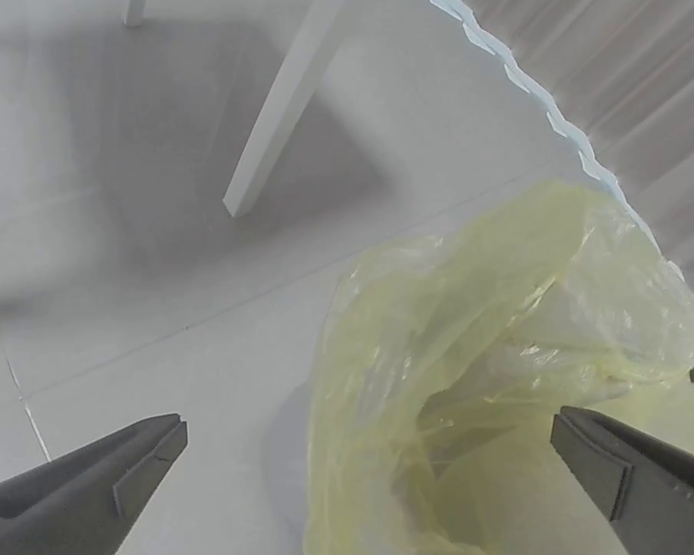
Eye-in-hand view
far object the spot at pixel (x=553, y=144) vs the spot at pixel (x=228, y=41): spot at pixel (x=553, y=144)
distance the spot at pixel (x=342, y=109) to the spot at pixel (x=72, y=236) (centimeters): 46.4
the spot at pixel (x=228, y=41) → the spot at pixel (x=395, y=67) length (centimeters): 39.3
spatial distance the spot at pixel (x=510, y=189) to the spot at pixel (x=553, y=144) (centimeters): 44.8
